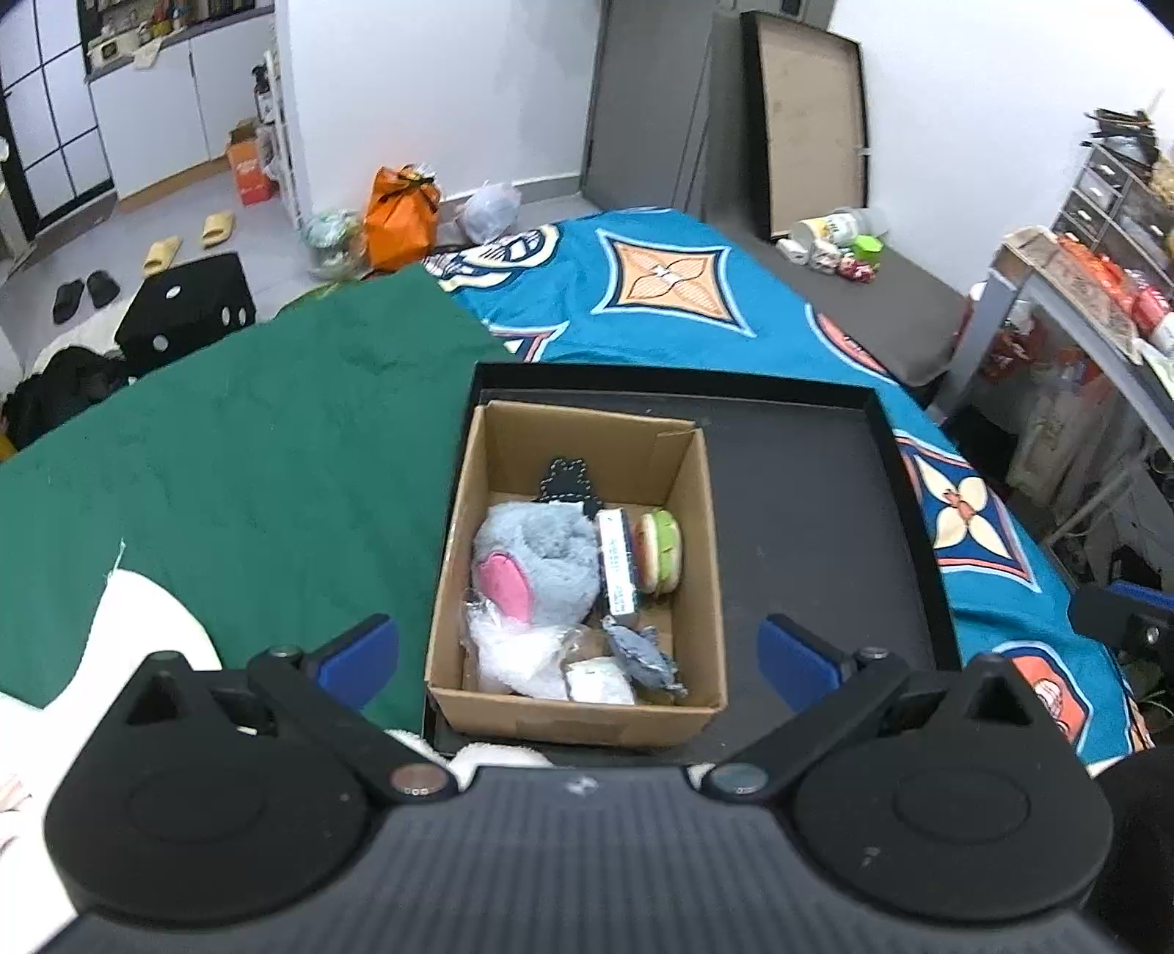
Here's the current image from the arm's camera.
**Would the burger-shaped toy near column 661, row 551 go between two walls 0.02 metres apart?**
no

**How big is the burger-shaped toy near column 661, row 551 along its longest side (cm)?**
6.2 centimetres

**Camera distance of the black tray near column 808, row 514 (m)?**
0.460 metres

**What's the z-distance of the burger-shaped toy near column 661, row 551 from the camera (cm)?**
35.6 centimetres

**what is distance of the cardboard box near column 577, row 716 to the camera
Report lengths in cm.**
26.4 centimetres

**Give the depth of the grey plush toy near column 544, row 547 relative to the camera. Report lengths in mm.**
338 millimetres

